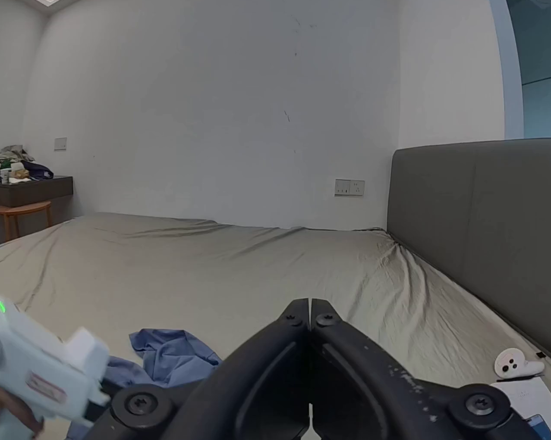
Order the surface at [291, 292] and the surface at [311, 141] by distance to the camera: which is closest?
surface at [291, 292]

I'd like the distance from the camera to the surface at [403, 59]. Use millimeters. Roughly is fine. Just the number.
1122

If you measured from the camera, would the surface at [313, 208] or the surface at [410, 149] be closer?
surface at [410, 149]

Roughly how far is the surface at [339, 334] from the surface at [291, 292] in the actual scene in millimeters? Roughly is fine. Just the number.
671

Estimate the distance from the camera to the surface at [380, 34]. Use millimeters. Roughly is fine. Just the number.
1140

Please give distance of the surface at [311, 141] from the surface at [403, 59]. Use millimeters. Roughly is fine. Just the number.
792

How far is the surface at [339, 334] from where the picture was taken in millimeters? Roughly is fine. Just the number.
78

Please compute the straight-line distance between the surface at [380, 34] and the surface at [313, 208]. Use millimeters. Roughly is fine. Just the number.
1210

